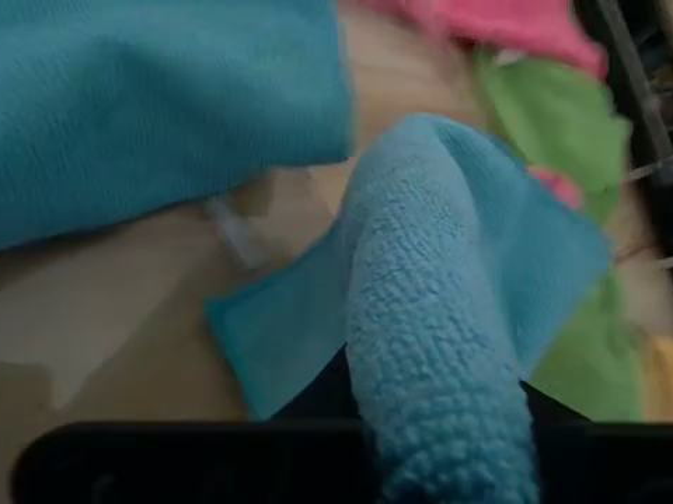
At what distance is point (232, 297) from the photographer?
0.18 m

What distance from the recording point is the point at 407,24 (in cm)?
30.4

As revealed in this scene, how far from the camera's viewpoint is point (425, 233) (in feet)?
0.28

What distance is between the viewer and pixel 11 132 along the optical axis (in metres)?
0.11

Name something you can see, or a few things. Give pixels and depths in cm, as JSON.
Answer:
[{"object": "sky blue towel", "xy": [438, 408], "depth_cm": 5.9}]

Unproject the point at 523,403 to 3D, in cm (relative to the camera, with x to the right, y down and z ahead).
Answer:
(2.6, 2.1, 6.0)

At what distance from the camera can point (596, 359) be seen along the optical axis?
240 mm

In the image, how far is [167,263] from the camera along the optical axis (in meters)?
0.17

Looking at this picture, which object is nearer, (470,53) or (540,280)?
(540,280)

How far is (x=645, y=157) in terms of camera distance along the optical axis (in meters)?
0.51

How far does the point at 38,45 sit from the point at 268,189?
10.0 centimetres

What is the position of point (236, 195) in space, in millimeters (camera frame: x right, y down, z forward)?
(-41, -24, 191)

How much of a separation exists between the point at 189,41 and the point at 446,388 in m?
0.12

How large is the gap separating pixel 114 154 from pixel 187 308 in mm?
62

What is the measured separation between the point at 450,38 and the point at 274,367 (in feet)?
0.91

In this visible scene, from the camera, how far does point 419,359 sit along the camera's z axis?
2.53 inches

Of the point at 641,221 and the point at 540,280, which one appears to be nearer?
the point at 540,280

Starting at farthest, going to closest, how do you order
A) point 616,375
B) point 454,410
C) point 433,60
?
point 433,60
point 616,375
point 454,410
